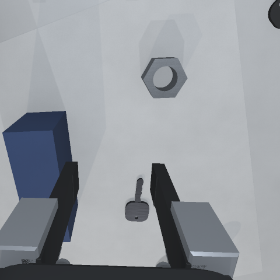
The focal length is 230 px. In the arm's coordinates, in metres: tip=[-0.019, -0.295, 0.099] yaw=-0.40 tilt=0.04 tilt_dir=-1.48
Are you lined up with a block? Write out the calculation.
Block: pixel (39, 155)
Spot straight below the gripper: (113, 137)
Gap right in the picture ≈ -0.059 m
Gap up in the picture ≈ 0.006 m (measured in the arm's xy plane; from this camera angle, the point appears below the landing spot)
Picture right, in the arm's axes = (cos(yaw), sin(yaw)) = (cos(-0.40), sin(-0.40)) = (0.921, -0.389)
Picture up, in the arm's axes = (-sin(yaw), cos(yaw)) = (0.389, 0.921)
Move = gap right * picture right + gap up * picture up = -0.059 * (0.921, -0.389) + 0.006 * (0.389, 0.921) = (-0.052, 0.028) m
Target = tip + move = (-0.019, -0.295) + (-0.052, 0.028) = (-0.071, -0.267) m
Distance to move = sqrt((-0.052)^2 + 0.028^2) = 0.059 m
Lined up (within 0.02 m)? 0.059 >= 0.02, so no
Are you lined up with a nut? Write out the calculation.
Nut: pixel (175, 80)
Spot straight below the gripper: (113, 137)
Gap right in the picture ≈ 0.052 m
Gap up in the picture ≈ 0.057 m
Picture right, in the arm's axes = (cos(yaw), sin(yaw)) = (cos(-0.40), sin(-0.40)) = (0.921, -0.389)
Picture up, in the arm's axes = (-sin(yaw), cos(yaw)) = (0.389, 0.921)
Move = gap right * picture right + gap up * picture up = 0.052 * (0.921, -0.389) + 0.057 * (0.389, 0.921) = (0.070, 0.032) m
Target = tip + move = (-0.019, -0.295) + (0.070, 0.032) = (0.051, -0.263) m
Distance to move = sqrt(0.070^2 + 0.032^2) = 0.077 m
Lined up (within 0.02 m)? 0.077 >= 0.02, so no
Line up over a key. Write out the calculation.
Key: pixel (137, 206)
Spot straight below the gripper: (113, 137)
Gap right in the picture ≈ 0.028 m
Gap up in the picture ≈ -0.084 m
Picture right, in the arm's axes = (cos(yaw), sin(yaw)) = (cos(-0.40), sin(-0.40)) = (0.921, -0.389)
Picture up, in the arm's axes = (-sin(yaw), cos(yaw)) = (0.389, 0.921)
Move = gap right * picture right + gap up * picture up = 0.028 * (0.921, -0.389) + (-0.084) * (0.389, 0.921) = (-0.007, -0.088) m
Target = tip + move = (-0.019, -0.295) + (-0.007, -0.088) = (-0.026, -0.383) m
Distance to move = sqrt((-0.007)^2 + (-0.088)^2) = 0.088 m
Lined up before the move (within 0.02 m)? 0.088 >= 0.02, so no
